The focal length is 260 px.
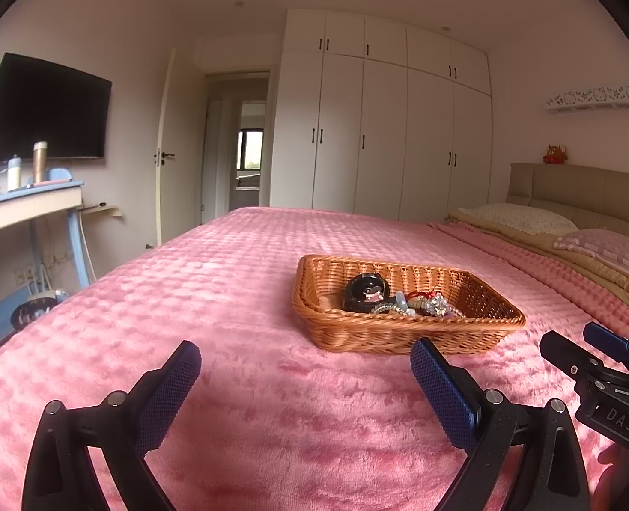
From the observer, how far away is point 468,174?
213.0 centimetres

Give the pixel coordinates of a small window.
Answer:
(250,148)

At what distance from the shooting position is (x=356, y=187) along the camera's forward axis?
7.118ft

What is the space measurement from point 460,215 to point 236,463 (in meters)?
1.724

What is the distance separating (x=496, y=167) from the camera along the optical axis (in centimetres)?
202.3

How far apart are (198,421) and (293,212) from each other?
123.4cm

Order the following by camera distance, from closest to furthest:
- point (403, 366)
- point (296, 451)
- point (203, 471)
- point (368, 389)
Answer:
point (203, 471) → point (296, 451) → point (368, 389) → point (403, 366)

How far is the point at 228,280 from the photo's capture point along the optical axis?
426mm

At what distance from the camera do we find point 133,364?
19.7 centimetres

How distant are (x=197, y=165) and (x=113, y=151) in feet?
4.475

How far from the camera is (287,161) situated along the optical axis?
208.1 centimetres

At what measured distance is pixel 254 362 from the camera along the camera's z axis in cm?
23.8

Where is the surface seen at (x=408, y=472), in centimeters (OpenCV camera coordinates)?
(6.7, 14.9, 12.7)

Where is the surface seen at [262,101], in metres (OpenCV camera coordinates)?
(-0.805, -2.455, 3.617)

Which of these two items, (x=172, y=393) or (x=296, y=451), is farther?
(x=296, y=451)

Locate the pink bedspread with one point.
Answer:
[230, 311]

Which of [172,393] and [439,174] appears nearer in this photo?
[172,393]

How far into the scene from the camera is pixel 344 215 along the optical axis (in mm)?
1424

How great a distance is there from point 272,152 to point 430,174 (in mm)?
1389
